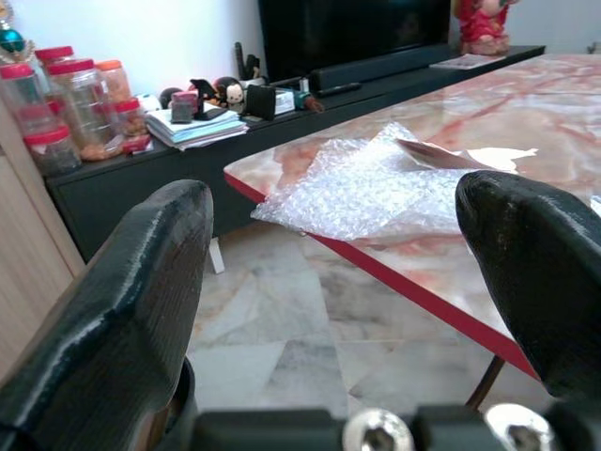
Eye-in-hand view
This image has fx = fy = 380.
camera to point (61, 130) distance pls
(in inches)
39.3 inches
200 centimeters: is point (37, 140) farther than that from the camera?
no
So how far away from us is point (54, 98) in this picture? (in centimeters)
101.8 centimeters
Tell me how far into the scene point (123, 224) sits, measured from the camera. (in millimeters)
70 millimeters
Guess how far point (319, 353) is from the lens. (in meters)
1.103 meters
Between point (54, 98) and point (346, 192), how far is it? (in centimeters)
101.6 centimeters
